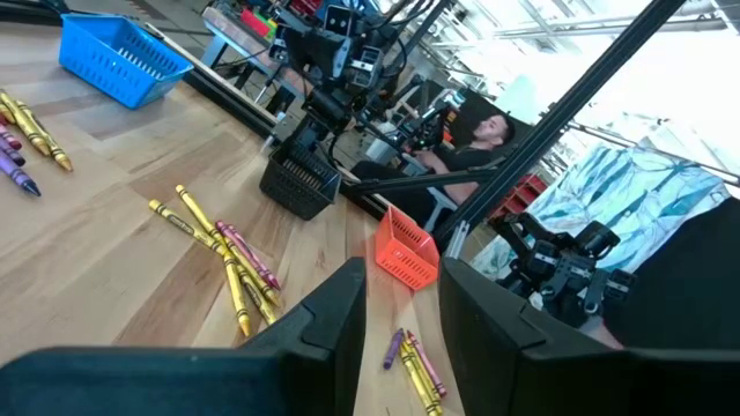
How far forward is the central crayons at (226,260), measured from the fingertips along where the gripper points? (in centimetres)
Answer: Around 23.4 cm to go.
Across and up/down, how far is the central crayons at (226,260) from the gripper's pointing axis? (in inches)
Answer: Move the gripper 6.2 in to the left and 4.6 in down.
